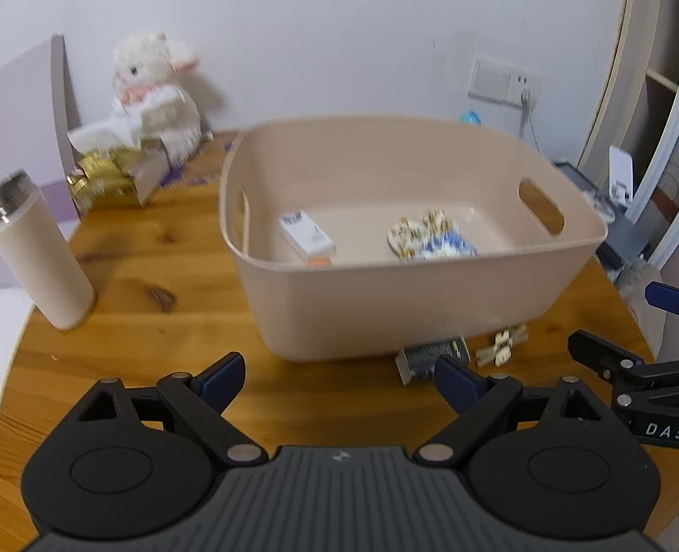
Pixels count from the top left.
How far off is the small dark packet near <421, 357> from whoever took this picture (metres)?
0.232 m.
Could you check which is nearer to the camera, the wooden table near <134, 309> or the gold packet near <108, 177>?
The wooden table.
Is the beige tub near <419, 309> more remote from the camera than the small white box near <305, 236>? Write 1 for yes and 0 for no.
0
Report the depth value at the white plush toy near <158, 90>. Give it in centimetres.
38.0 cm.
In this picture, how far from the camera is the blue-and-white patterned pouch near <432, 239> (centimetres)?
31.5 cm.
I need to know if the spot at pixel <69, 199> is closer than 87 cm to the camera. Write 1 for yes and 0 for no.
1
